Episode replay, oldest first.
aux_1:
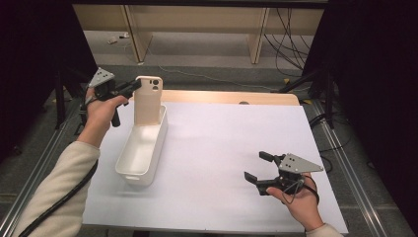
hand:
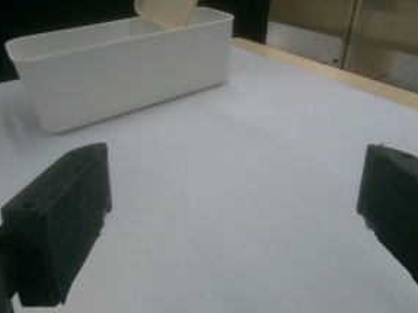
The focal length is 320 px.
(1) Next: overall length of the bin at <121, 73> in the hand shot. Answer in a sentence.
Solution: That's around 25.4 cm.
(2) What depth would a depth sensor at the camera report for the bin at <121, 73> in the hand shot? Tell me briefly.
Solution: Maybe 36.8 cm.
